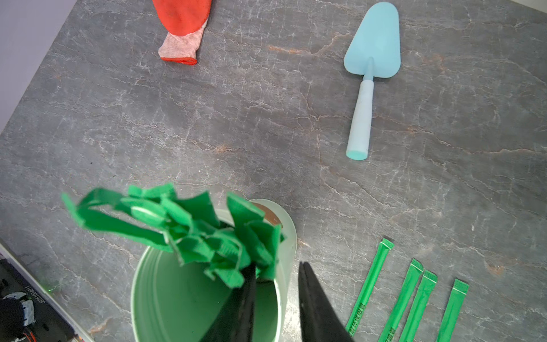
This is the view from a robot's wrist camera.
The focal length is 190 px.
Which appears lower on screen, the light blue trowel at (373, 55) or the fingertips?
The fingertips

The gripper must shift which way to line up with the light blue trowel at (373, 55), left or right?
Right

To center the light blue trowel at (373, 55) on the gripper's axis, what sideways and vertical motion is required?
Right: 134 millimetres, then up: 98 millimetres

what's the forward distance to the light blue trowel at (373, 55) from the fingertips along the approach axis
Around 241 millimetres

